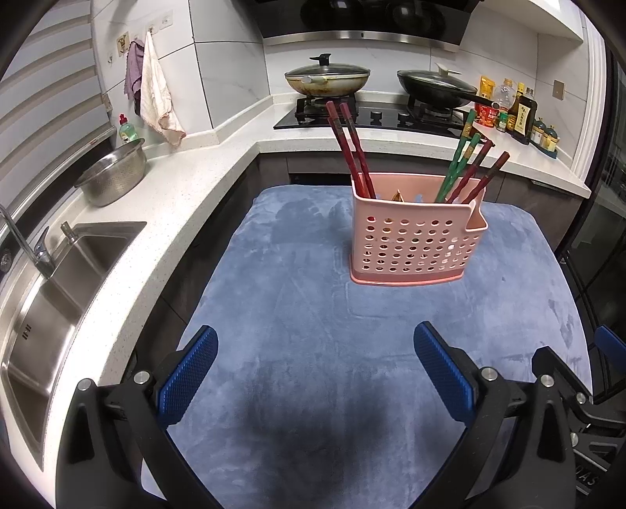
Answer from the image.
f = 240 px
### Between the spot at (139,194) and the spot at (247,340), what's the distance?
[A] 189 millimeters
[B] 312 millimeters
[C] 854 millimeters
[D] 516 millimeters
[D] 516 millimeters

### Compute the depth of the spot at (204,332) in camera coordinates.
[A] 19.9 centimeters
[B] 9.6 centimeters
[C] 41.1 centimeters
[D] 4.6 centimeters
[B] 9.6 centimeters

